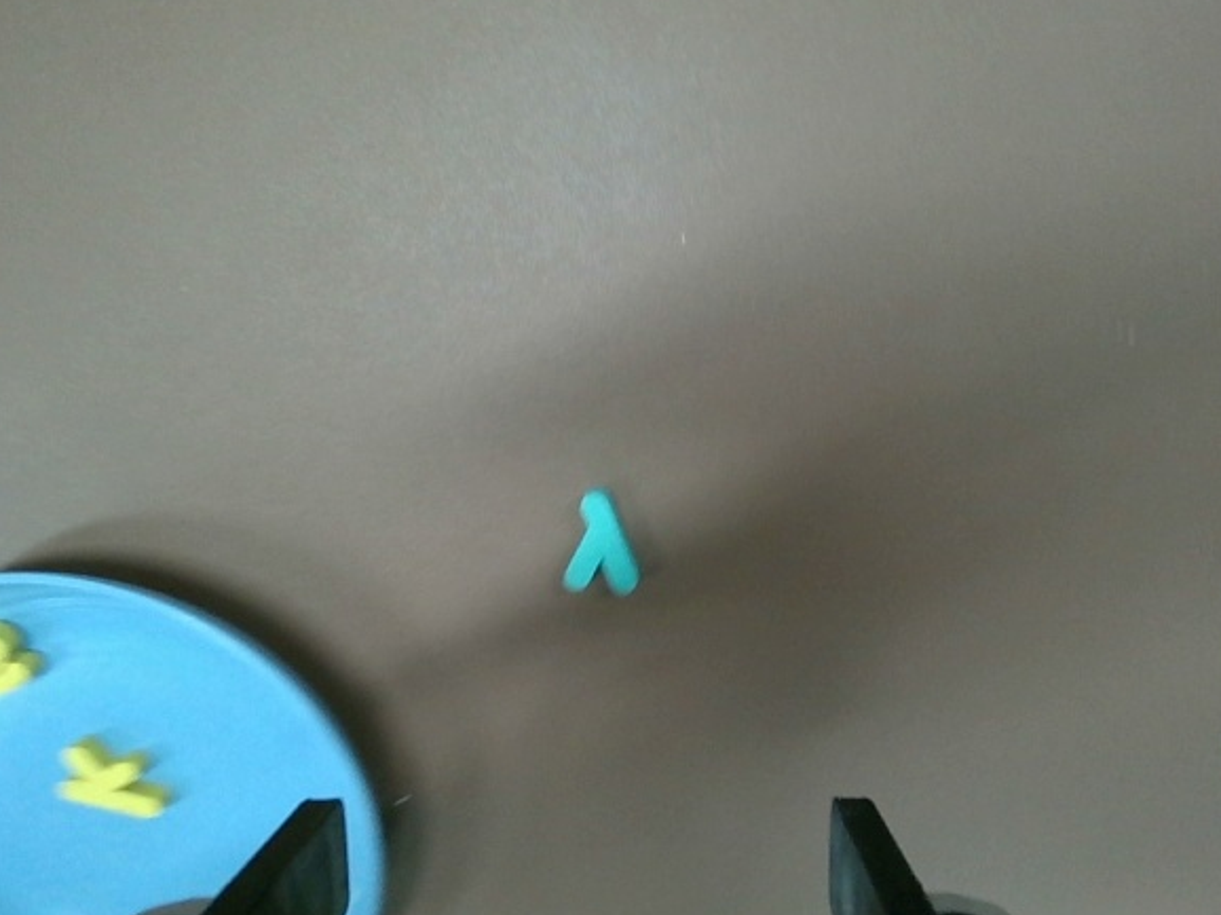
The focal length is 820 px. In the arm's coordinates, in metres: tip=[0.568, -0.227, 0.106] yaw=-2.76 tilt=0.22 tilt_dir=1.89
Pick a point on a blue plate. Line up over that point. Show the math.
Blue plate: pixel (144, 675)
Spot straight below the gripper: (614, 590)
Offset right in the image ≈ -0.160 m
Offset up in the image ≈ -0.025 m
Image right, in the arm's axes = (cos(yaw), sin(yaw)) = (cos(-2.76), sin(-2.76)) = (-0.928, -0.372)
Image up, in the arm's axes = (-sin(yaw), cos(yaw)) = (0.372, -0.928)
Move = offset right · image right + offset up · image up = -0.160 · (-0.928, -0.372) + (-0.025) · (0.372, -0.928) = (0.139, 0.083) m
New position = tip + move = (0.568, -0.227) + (0.139, 0.083) = (0.707, -0.144) m
Distance to move = √(0.139² + 0.083²) = 0.162 m
Already lined up (within 0.02 m)? 0.162 ≥ 0.02, so no
